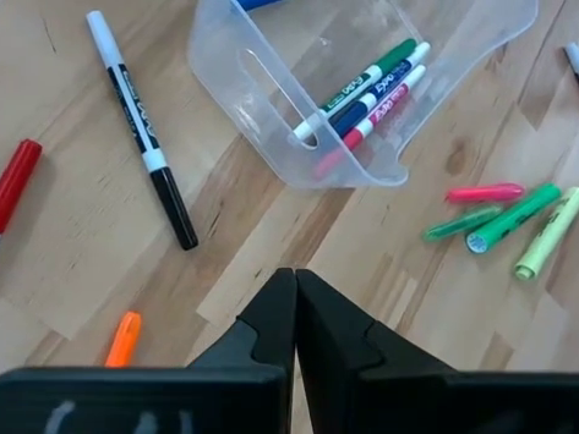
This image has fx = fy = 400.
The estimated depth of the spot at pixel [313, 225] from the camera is 27 centimeters.
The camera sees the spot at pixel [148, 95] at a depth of 22 centimeters.
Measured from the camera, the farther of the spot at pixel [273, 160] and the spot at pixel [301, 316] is the spot at pixel [273, 160].
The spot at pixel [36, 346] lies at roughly 18 centimeters from the camera.
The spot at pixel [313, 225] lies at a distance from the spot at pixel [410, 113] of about 12 centimeters.
